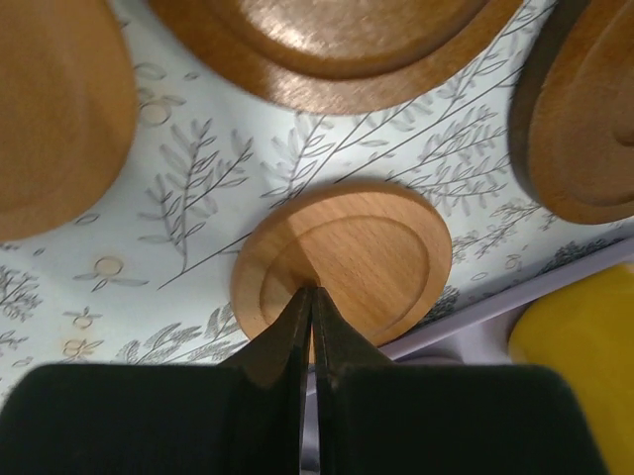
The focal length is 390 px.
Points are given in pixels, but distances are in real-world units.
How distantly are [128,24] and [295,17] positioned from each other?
40 millimetres

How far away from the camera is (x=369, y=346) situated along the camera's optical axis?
3.39 inches

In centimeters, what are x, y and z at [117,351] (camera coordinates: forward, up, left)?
(15.1, -4.3, 8.0)

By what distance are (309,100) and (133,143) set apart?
0.051 metres

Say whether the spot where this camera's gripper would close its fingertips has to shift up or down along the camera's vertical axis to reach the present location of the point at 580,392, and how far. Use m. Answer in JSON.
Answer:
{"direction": "down", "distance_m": 0.046}

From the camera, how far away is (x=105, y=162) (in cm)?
10.2

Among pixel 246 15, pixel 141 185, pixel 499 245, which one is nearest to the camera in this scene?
pixel 246 15

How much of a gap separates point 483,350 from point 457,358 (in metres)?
0.017

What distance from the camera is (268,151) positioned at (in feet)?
0.392

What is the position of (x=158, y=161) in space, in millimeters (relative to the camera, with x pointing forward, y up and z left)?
(113, 24, 47)

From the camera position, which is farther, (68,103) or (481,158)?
(481,158)

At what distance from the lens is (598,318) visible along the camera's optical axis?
0.169 meters

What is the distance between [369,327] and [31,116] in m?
0.139

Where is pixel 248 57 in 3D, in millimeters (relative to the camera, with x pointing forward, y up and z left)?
(94, 45, 17)

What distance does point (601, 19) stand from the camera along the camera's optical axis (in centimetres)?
11.0

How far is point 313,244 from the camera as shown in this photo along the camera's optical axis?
0.448ft

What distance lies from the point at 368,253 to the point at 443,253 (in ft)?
0.105

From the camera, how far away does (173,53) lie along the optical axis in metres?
0.098

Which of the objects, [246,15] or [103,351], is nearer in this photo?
[246,15]

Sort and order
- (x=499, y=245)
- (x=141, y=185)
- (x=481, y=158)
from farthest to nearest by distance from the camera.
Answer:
(x=499, y=245) → (x=481, y=158) → (x=141, y=185)

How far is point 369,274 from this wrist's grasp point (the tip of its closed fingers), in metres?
0.024

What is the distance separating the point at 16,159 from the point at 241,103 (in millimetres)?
59

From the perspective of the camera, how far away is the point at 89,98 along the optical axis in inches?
3.63

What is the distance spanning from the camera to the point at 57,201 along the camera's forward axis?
4.14 inches

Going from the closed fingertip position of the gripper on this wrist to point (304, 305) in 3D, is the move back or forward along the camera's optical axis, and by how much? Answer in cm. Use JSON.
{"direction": "back", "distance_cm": 3.2}

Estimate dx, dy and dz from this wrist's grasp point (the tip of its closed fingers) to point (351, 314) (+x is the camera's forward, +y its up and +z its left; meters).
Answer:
(0.014, -0.012, -0.017)
